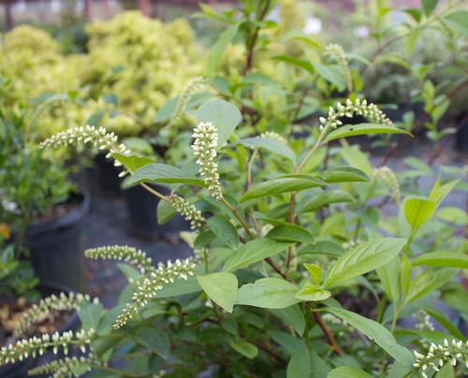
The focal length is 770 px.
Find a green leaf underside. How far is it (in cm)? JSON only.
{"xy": [363, 130], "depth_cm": 65.0}
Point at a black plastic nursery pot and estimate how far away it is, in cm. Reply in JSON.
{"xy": [60, 246], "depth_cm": 173.8}
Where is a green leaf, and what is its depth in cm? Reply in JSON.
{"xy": [375, 334], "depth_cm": 61.2}
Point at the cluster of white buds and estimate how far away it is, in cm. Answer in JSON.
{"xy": [86, 138], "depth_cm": 63.9}
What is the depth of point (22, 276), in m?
1.263
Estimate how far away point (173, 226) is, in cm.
239.0
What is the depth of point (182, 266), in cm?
64.4
